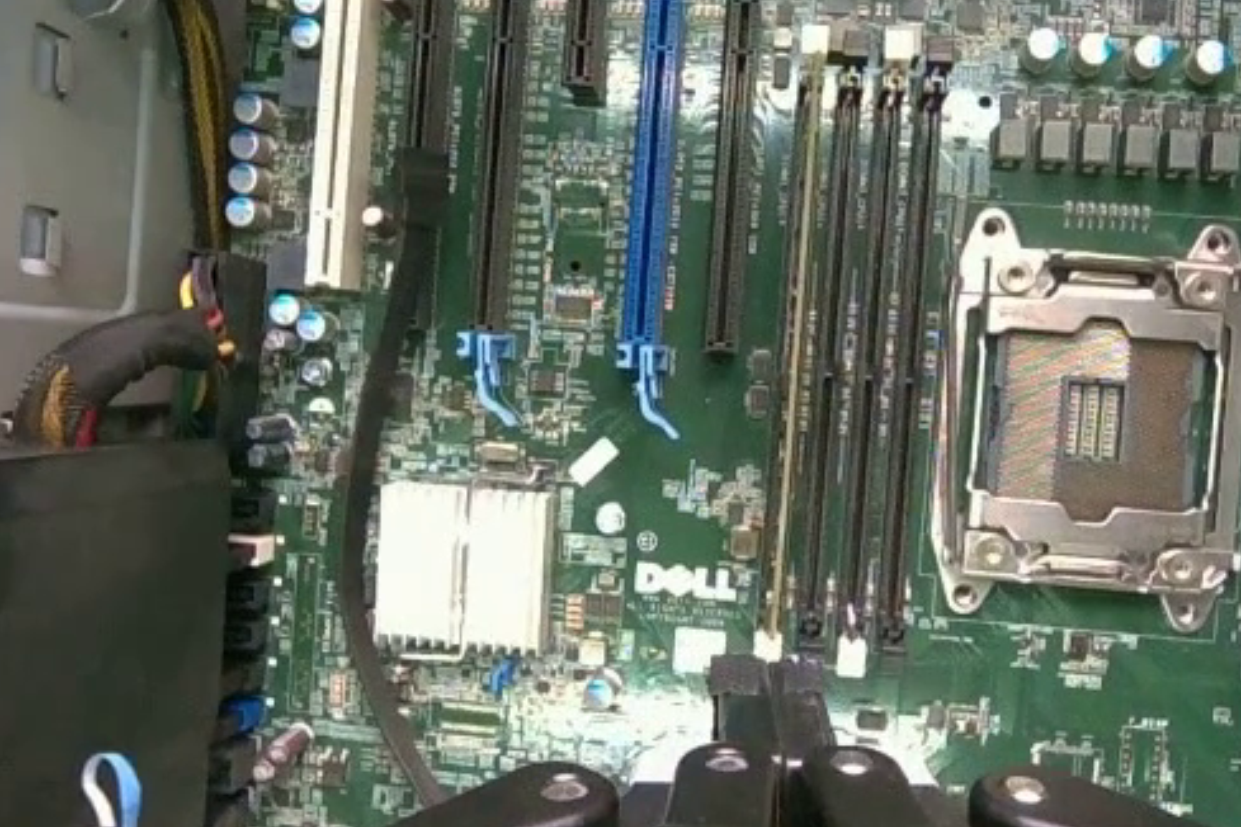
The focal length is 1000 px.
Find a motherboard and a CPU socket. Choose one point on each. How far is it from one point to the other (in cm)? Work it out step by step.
Motherboard: pixel (848, 343), depth ≈ 25.9 cm
CPU socket: pixel (1097, 371), depth ≈ 25.3 cm
Gap in the image plane ≈ 6.3 cm
Depth gap = 25.9 − 25.3 = 0.6 cm
Distance = √(gap in the image plane² + depth gap²) = √(6.3² + 0.6²) = 6.3 cm
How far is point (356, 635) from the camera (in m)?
0.27
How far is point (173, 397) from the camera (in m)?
0.25
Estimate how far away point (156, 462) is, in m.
0.22
